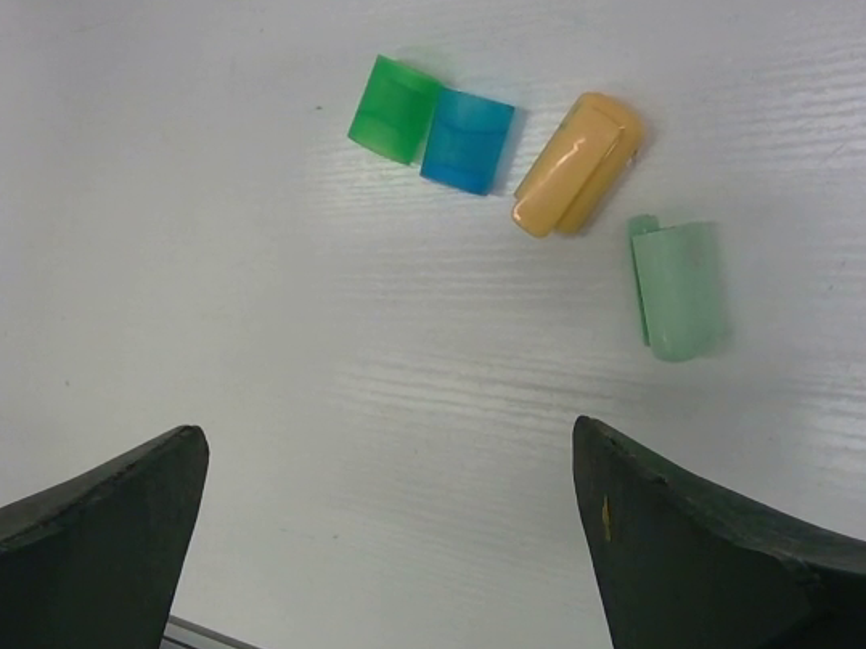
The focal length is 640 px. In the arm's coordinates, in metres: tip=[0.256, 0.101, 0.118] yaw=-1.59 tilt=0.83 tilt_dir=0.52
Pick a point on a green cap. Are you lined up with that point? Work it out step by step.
Green cap: at (391, 124)
Where the gripper would land, going straight down: (523, 364)
Error right in the picture ≈ -0.045 m
Error up in the picture ≈ 0.083 m
Picture right, in the arm's axes = (cos(yaw), sin(yaw)) = (cos(-1.59), sin(-1.59)) = (-0.019, -1.000)
Picture up, in the arm's axes = (-sin(yaw), cos(yaw)) = (1.000, -0.019)
Move = error right × picture right + error up × picture up = -0.045 × (-0.019, -1.000) + 0.083 × (1.000, -0.019) = (0.084, 0.043) m
Goal = tip + move = (0.256, 0.101) + (0.084, 0.043) = (0.340, 0.144) m
Distance to move = √(0.084² + 0.043²) = 0.094 m
Lined up (within 0.02 m)? 0.094 ≥ 0.02, so no
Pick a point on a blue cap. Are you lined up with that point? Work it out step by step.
Blue cap: at (473, 124)
Where the gripper would land, going straight down: (523, 364)
Error right in the picture ≈ -0.014 m
Error up in the picture ≈ 0.081 m
Picture right, in the arm's axes = (cos(yaw), sin(yaw)) = (cos(-1.59), sin(-1.59)) = (-0.019, -1.000)
Picture up, in the arm's axes = (-sin(yaw), cos(yaw)) = (1.000, -0.019)
Move = error right × picture right + error up × picture up = -0.014 × (-0.019, -1.000) + 0.081 × (1.000, -0.019) = (0.081, 0.012) m
Goal = tip + move = (0.256, 0.101) + (0.081, 0.012) = (0.337, 0.113) m
Distance to move = √(0.081² + 0.012²) = 0.082 m
Lined up (within 0.02 m)? 0.082 ≥ 0.02, so no
